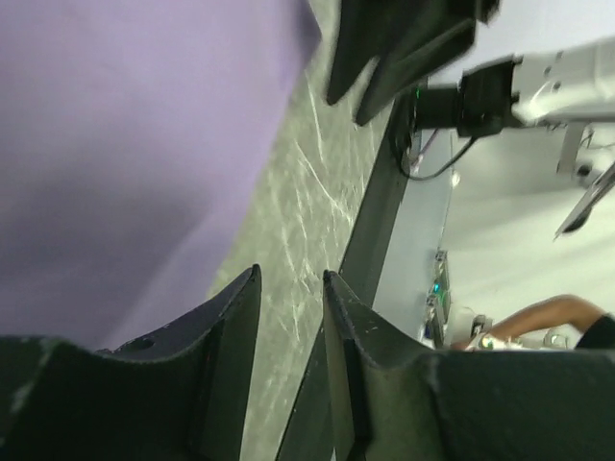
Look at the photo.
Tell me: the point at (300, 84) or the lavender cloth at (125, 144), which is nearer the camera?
The nearer one is the lavender cloth at (125, 144).

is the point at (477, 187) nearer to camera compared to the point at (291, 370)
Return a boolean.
false

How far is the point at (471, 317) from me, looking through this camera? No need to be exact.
1162 millimetres.

